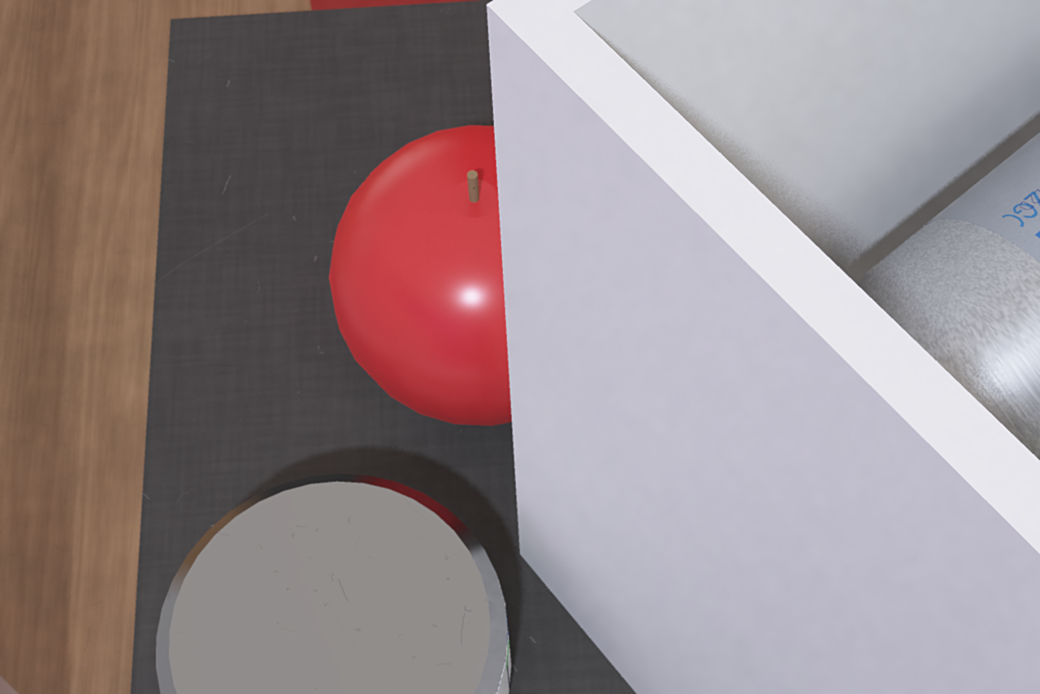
The real-world distance between the spot at pixel (864, 550) and the spot at pixel (692, 547) is approximately 69 millimeters.
The spot at pixel (82, 640) sits 1326 millimeters from the camera.
The distance between the camera and the spot at pixel (864, 550) comes out to 239 millimeters.
